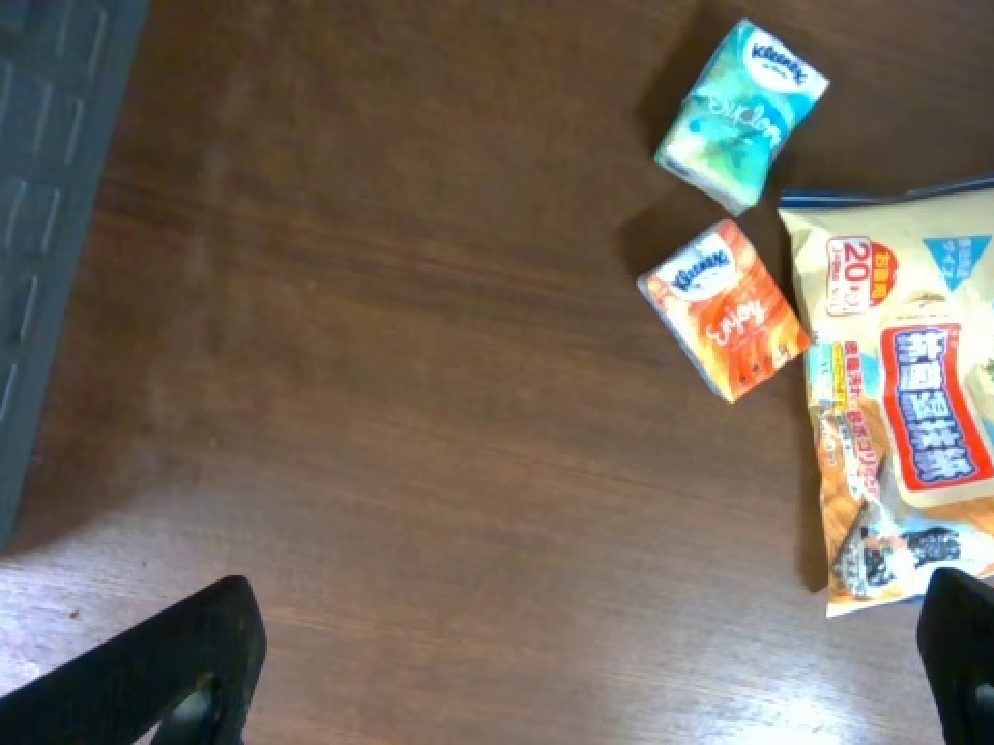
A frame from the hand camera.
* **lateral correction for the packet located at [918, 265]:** right
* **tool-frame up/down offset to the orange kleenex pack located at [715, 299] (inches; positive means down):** 1.4
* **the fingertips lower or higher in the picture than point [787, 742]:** higher
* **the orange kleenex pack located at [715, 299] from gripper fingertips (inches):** 9.5
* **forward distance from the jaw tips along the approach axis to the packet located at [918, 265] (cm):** 24.4
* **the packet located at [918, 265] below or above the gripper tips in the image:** above
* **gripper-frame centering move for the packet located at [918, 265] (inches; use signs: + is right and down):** 6.1, 0.9
